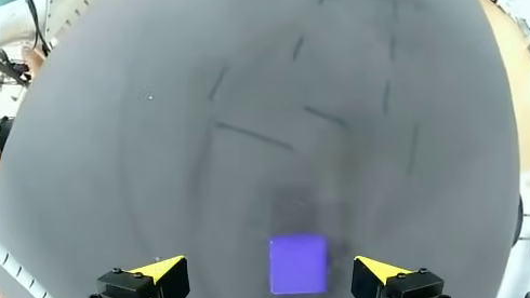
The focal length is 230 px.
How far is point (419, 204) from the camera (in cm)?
14.9
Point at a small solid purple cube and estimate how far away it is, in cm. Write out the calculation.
Position in the image: (296, 255)
Edge pixels: (269, 264), (326, 264)
Size in the image = 326 - 269 = 57 px
True size ≈ 3.0 cm
Distance = focal length * true size / size in the image = 230 * 3.0 / 57 = 12.1 cm
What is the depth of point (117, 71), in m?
0.17
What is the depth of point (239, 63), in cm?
16.5
